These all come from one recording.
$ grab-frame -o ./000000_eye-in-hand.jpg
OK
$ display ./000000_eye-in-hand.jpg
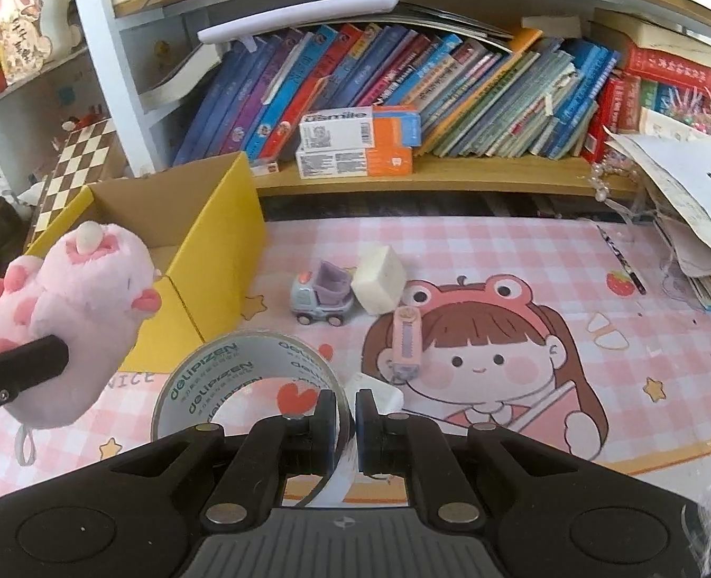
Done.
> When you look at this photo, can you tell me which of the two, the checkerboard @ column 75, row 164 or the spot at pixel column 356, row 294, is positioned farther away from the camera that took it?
checkerboard @ column 75, row 164
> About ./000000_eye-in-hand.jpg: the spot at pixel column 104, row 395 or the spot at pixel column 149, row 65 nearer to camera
spot at pixel column 104, row 395
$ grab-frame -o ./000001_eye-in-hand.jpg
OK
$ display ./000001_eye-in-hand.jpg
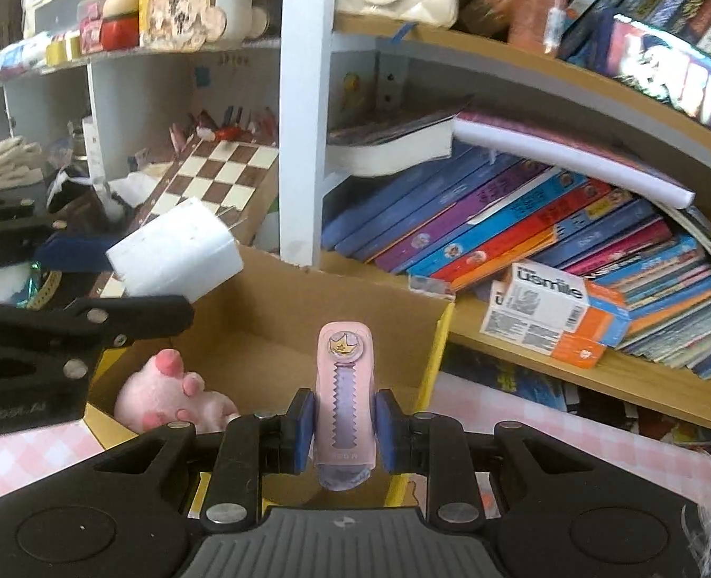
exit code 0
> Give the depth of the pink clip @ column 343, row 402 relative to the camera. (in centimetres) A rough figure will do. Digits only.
15
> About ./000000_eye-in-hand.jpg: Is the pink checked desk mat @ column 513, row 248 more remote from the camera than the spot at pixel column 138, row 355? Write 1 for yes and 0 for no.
1
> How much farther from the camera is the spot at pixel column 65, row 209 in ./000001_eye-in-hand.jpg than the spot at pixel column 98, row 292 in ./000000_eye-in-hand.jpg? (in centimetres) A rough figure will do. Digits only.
21
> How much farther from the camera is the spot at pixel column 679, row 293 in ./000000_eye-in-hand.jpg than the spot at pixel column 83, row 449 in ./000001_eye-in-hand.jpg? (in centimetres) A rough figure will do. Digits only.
6
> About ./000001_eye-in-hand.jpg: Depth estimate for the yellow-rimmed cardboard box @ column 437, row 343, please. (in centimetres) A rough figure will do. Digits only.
30
